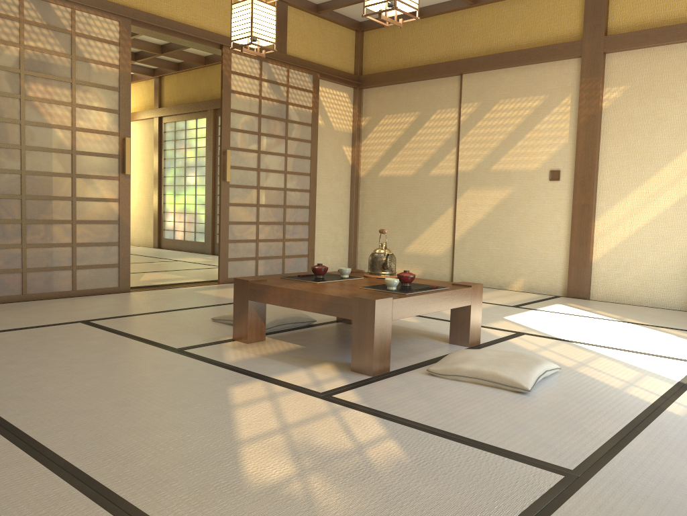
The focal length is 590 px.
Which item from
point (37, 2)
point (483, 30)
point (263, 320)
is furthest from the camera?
point (483, 30)

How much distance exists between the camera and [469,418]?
2.17 m

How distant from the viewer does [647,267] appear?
520 centimetres

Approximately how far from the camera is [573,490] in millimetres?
1623

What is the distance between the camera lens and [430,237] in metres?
6.69

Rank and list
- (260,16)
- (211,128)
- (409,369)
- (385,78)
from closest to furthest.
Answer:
(409,369) → (260,16) → (385,78) → (211,128)

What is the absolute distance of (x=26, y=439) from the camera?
1.86m

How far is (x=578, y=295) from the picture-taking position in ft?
18.1

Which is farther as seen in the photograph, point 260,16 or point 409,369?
point 260,16

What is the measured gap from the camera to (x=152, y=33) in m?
5.16

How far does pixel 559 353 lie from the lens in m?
3.25

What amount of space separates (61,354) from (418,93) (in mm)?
4990

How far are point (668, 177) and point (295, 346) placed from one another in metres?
3.73

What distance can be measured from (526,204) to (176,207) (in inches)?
242

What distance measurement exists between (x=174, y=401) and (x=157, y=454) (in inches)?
19.5

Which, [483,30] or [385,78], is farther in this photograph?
[385,78]

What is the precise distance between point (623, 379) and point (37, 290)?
4028 mm

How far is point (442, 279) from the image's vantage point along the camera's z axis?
6604 millimetres

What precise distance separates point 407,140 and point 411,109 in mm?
356

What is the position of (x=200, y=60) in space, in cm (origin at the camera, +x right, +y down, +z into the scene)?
(-218, -300, 907)

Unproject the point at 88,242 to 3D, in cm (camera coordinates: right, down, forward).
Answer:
(-204, -12, 477)

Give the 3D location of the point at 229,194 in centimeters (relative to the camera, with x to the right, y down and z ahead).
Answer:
(-111, -62, 580)

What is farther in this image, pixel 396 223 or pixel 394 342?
pixel 396 223
